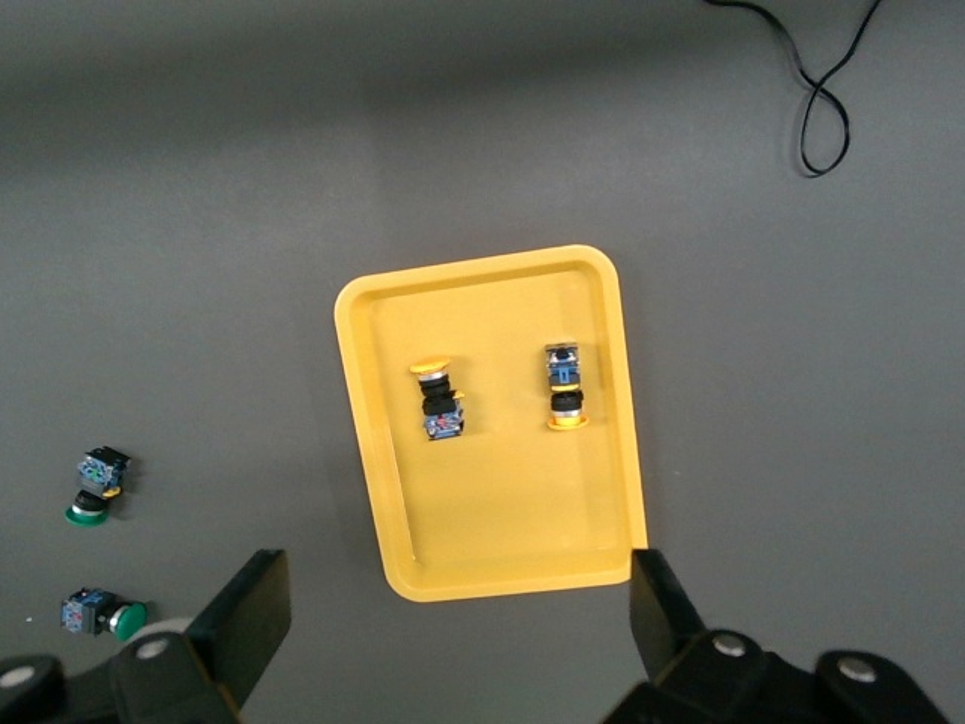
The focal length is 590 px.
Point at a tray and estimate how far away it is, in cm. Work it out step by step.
Pixel: (514, 506)
Endpoints: (471, 261), (513, 593)
Size in pixels = sqrt((513 - 471)^2 + (593 - 261)^2) = 335 px
Physical size ≈ 33.4 cm
Depth = focal length * physical size / size in pixels = 590 * 33.4 / 335 = 58.8 cm
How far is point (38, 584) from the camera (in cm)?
67.0
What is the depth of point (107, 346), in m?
0.61
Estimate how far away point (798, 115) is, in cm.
51.1
